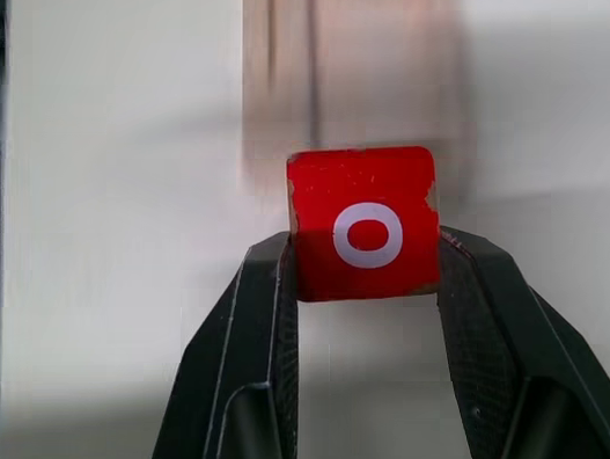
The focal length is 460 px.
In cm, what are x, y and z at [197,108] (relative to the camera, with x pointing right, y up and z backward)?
(-3.3, 3.8, -14.2)

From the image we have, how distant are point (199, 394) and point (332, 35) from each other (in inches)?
4.62

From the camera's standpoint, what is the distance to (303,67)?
0.14 m

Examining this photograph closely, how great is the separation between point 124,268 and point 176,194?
1.03 inches

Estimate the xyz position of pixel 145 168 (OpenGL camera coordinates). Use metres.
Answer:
(-0.048, 0.018, -0.139)

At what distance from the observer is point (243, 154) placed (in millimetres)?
139

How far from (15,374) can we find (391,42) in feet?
0.48

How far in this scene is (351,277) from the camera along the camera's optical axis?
0.10 metres

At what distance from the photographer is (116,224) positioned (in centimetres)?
13.7

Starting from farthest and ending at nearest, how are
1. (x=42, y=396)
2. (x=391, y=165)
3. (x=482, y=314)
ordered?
(x=42, y=396), (x=391, y=165), (x=482, y=314)

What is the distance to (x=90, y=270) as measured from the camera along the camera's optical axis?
0.442 feet

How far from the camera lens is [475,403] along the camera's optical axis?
7.2 centimetres

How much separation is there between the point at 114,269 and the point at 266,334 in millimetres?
85

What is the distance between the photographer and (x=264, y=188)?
5.35 inches

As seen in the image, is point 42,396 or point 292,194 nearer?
point 292,194

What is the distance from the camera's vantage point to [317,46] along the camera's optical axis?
14.1 cm

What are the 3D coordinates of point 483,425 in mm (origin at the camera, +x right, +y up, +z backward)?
(27, -30, -69)

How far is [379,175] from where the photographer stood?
96mm

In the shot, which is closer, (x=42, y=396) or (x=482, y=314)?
(x=482, y=314)

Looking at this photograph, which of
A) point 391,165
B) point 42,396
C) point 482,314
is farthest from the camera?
point 42,396

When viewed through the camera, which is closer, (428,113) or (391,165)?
(391,165)
